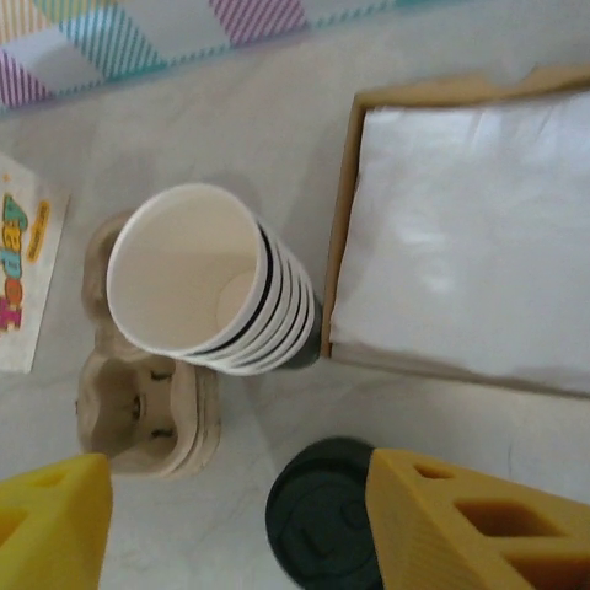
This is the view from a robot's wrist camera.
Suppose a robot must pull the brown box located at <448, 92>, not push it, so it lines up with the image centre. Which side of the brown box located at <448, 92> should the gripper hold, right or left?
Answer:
Left.
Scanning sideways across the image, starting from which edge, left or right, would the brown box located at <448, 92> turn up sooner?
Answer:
Right.
